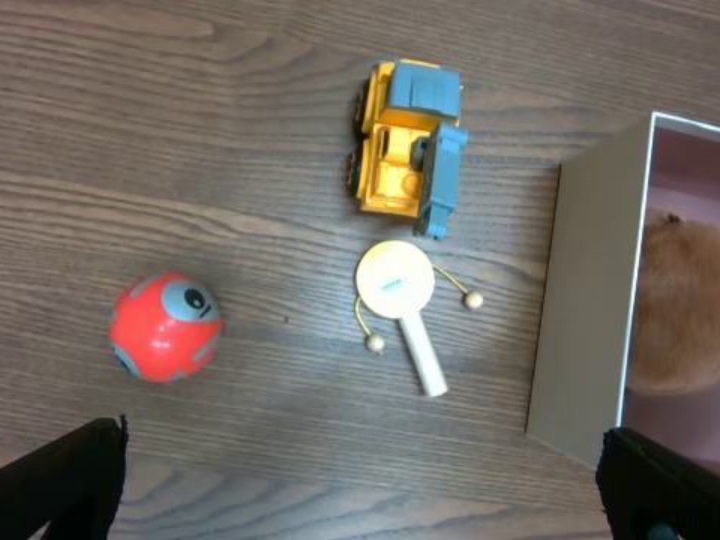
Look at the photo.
<question>If this photo were flipped top to bottom, would the brown plush appear to the right or left of the yellow toy truck?</question>
<answer>Right</answer>
<question>After mirroring the image left-to-right, is the red ball on the left or right side?</question>
<answer>Right</answer>
<question>Which of the red ball or the yellow toy truck would a wiper moving downward from the image's top border reach sooner?</question>
<answer>The yellow toy truck</answer>
<question>A crop window starts centred on the image; to bring it closer to the red ball, should it slide right or left?</question>
<answer>Left</answer>
<question>If a laser pointer's dot moved from the yellow toy truck to the brown plush on a screen displaying this picture, would it travel left or right?</question>
<answer>Right</answer>
<question>Calling sorted(objects, key=lambda o: o.y) on pixel coordinates with y pointing down, which is first, the yellow toy truck or the brown plush?</question>
<answer>The yellow toy truck</answer>
